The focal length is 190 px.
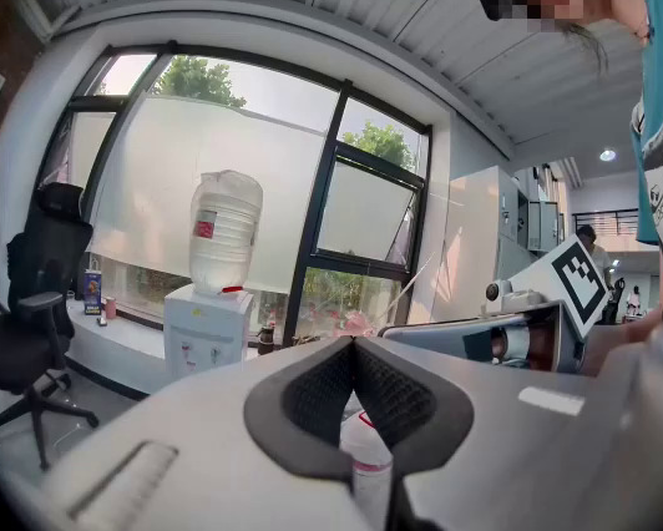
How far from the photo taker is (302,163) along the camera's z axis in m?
1.222

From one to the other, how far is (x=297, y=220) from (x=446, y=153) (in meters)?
1.343

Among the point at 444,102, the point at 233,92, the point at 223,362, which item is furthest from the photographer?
the point at 444,102

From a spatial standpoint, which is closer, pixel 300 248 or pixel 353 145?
pixel 300 248

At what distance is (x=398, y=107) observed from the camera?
1322mm

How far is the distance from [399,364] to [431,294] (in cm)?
141.1

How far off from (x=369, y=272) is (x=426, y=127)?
157.6 centimetres

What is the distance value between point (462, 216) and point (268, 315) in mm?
1559

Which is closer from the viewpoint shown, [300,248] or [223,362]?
[223,362]

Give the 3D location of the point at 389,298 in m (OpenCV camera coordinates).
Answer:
(0.548, 0.323, 1.732)

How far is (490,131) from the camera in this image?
4.198 feet

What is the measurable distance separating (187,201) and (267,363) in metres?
1.416

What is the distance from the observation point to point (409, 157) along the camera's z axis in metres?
1.525

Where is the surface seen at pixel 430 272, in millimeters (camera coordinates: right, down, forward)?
(755, 63, 1318)

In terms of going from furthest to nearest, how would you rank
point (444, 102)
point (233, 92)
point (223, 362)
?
point (444, 102) → point (233, 92) → point (223, 362)

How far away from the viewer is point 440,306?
1.179 meters

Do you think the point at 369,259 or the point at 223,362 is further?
the point at 369,259

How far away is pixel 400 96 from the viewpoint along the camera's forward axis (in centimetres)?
118.2

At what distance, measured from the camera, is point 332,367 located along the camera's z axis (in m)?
0.085

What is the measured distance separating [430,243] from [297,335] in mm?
1237

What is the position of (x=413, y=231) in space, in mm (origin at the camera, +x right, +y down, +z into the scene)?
(696, -289, 1487)

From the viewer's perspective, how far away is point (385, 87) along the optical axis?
3.704ft

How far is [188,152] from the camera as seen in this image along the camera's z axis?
996 millimetres
